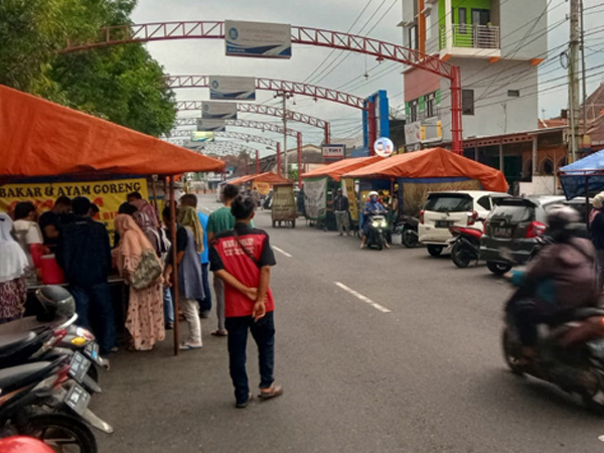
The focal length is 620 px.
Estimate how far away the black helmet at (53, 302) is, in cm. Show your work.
Edges: (37, 299), (74, 299)
Actual size ~ 29.6 cm
Size in pixels = 74 - 37 = 37 px
Depth = focal length * actual size / size in pixels = 620 * 29.6 / 37 = 496.0 cm
